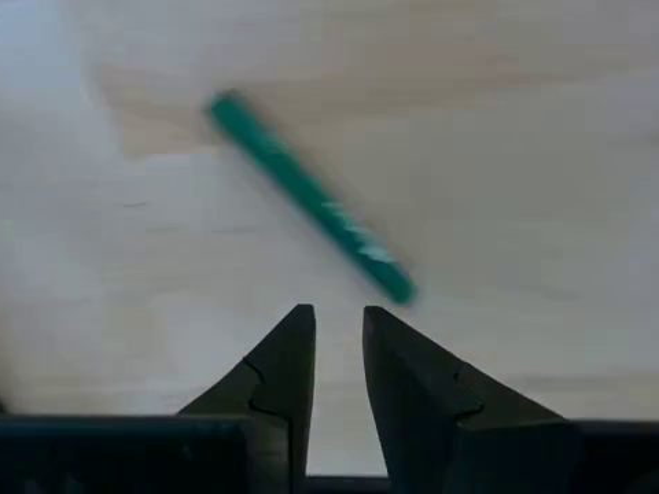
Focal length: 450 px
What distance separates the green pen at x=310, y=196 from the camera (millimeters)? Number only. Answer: 117
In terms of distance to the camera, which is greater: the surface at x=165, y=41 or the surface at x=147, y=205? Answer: surface at x=147, y=205
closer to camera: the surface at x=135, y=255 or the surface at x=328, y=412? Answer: surface at x=135, y=255
